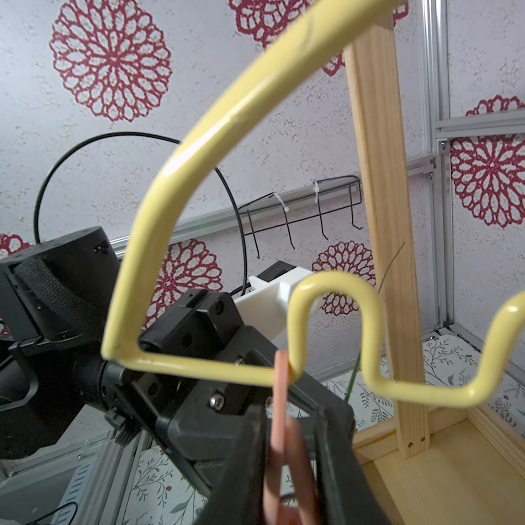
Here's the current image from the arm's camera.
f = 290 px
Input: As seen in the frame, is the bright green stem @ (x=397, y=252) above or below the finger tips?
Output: above
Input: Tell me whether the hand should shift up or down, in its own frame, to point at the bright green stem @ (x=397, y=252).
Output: down
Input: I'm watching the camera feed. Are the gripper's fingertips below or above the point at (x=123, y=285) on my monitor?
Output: below
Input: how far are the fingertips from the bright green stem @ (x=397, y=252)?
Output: 11.2 inches
